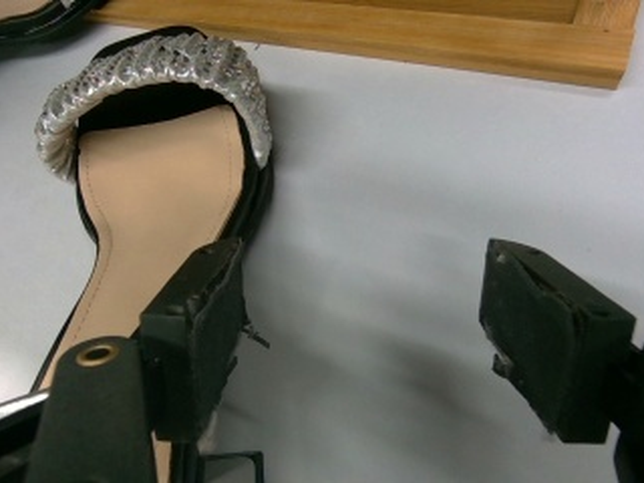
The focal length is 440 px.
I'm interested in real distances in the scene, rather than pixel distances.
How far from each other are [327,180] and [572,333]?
0.388 ft

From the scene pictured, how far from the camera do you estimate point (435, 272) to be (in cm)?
14.7

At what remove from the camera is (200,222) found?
153 mm

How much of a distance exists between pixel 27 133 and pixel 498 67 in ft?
0.771

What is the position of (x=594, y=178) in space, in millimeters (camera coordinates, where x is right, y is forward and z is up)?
(92, 147, 21)

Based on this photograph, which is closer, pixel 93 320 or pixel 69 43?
pixel 93 320

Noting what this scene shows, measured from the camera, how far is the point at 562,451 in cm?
11.9

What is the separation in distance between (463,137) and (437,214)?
0.034 metres

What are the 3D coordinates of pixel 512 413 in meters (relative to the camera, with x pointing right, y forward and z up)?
(0.055, 0.125, -0.050)

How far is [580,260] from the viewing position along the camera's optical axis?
0.137 m

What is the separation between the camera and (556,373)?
2.82 inches

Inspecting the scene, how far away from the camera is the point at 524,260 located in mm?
85

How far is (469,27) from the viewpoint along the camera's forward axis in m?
0.174

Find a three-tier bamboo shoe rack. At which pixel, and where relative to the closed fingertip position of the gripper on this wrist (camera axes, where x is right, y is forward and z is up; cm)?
[383,35], offset (1.6, 7.3, 9.4)

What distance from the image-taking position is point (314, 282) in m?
0.157

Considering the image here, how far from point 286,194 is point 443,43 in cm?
8.8

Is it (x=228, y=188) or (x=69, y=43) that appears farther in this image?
(x=69, y=43)
